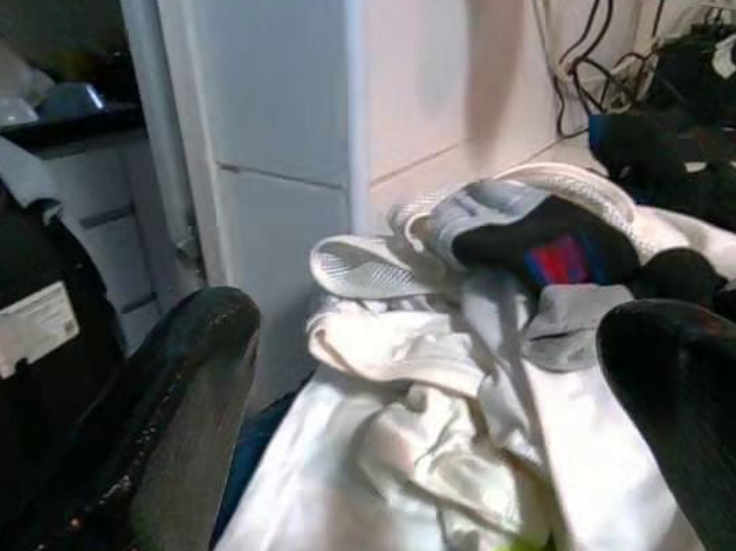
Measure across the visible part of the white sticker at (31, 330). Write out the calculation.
True size: about 4.3 cm
Endpoints: (18, 302), (44, 355)
Apparent size = sqrt((44 - 18)^2 + (355 - 302)^2) = 59 px
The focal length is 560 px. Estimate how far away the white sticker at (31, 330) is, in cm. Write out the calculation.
Distance from the camera = focal length * true size / apparent size = 560 * 4.3 / 59 = 40.8 cm
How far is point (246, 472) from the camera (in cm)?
22.7
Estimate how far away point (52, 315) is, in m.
0.399
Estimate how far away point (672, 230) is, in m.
0.262
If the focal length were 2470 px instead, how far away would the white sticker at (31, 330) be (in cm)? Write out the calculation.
Distance from the camera = focal length * true size / apparent size = 2470 * 4.3 / 59 = 180.0 cm
